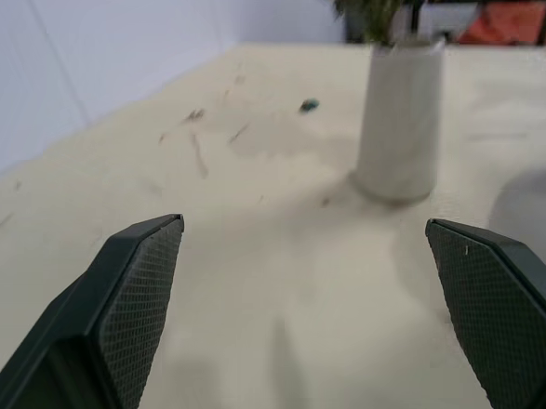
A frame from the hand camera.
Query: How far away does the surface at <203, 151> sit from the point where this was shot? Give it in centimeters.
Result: 53.4cm.
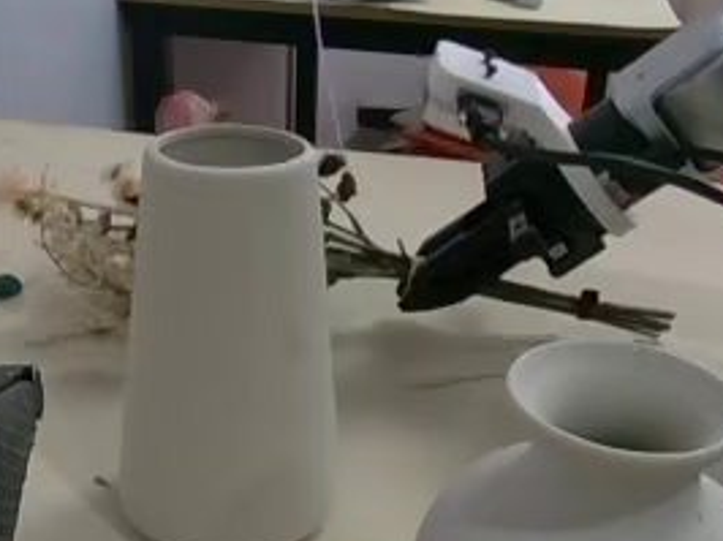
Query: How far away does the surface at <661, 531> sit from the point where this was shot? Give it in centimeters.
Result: 19.7cm.
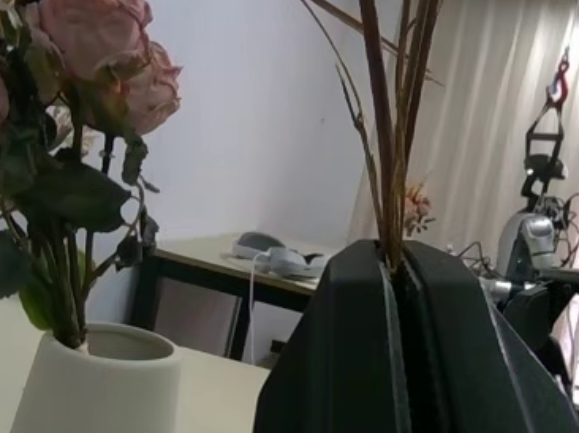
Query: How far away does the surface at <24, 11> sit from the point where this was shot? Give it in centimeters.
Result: 21.1cm.
